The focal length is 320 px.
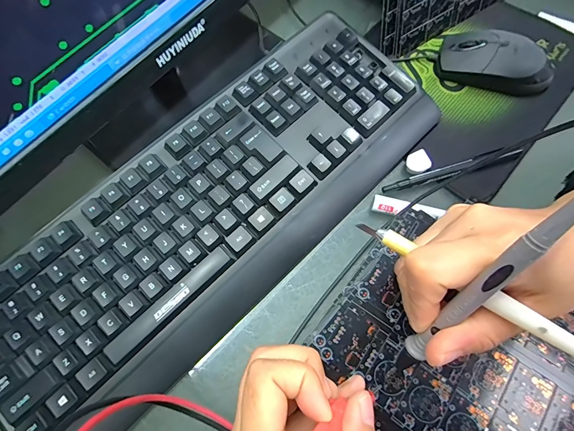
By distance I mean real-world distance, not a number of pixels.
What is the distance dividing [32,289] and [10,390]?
0.069 m

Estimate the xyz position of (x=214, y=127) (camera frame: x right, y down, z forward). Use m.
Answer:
(-0.065, -0.079, 0.285)

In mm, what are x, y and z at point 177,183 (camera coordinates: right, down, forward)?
(-92, -27, 268)

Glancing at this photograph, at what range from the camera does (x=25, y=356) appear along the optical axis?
229 millimetres

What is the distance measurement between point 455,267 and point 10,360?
29.9 centimetres

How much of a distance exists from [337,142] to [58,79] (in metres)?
0.218

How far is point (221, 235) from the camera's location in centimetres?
26.0

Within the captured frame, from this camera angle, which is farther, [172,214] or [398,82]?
[398,82]

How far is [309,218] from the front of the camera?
281mm

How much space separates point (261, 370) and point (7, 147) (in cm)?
23.1

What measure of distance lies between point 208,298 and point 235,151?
126 millimetres

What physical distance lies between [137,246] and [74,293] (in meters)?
0.056

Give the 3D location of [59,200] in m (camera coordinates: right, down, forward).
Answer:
(-0.246, -0.016, 0.342)

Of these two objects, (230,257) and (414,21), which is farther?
(414,21)

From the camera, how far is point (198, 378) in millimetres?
253

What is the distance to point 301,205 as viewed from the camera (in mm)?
280

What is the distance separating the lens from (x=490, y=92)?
13.63 inches

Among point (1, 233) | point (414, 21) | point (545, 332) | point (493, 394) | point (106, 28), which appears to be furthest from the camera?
point (414, 21)

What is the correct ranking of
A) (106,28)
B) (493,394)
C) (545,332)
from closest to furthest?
(545,332)
(493,394)
(106,28)

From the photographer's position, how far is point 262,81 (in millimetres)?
299

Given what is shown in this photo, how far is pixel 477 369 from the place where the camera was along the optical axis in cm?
20.4

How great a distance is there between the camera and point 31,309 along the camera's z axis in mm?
237

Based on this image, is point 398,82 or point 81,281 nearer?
point 81,281
